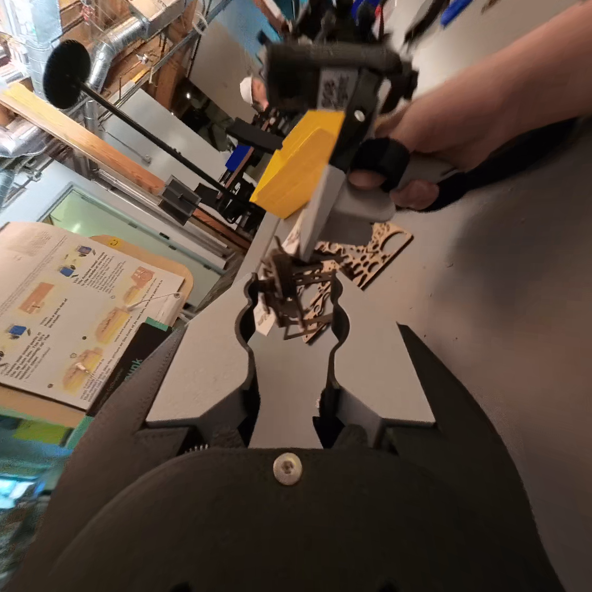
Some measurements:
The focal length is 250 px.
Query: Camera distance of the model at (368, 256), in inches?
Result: 12.3 in
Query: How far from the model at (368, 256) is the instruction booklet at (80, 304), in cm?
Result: 52.4 cm
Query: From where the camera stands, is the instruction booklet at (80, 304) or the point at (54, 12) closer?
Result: the instruction booklet at (80, 304)
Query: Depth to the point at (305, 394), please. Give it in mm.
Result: 281 mm
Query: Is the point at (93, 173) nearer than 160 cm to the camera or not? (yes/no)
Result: no
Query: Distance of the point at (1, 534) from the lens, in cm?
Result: 296.5 cm
